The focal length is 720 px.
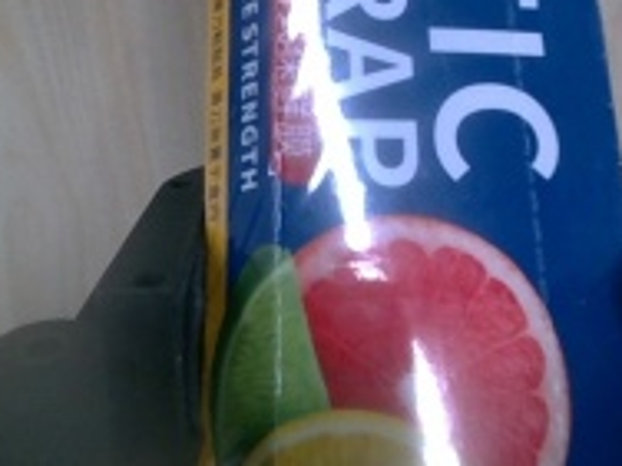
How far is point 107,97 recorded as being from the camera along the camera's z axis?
0.634 feet

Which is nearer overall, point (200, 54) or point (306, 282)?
point (306, 282)

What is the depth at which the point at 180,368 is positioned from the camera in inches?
2.67

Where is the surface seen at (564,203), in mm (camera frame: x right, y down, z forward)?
(25, -3, 69)

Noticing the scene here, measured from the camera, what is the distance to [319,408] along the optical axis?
6.4 cm

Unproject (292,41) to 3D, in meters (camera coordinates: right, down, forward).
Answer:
(-0.002, -0.019, 0.070)

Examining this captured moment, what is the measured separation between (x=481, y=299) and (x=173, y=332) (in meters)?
0.028

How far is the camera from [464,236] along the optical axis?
67 millimetres

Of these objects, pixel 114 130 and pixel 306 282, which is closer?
pixel 306 282

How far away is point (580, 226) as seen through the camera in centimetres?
6.9

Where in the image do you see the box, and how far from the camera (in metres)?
(428, 110), 0.069 metres

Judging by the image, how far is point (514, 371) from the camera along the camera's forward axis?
0.214 feet

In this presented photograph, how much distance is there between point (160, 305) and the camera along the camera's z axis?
0.217ft

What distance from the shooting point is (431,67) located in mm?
70
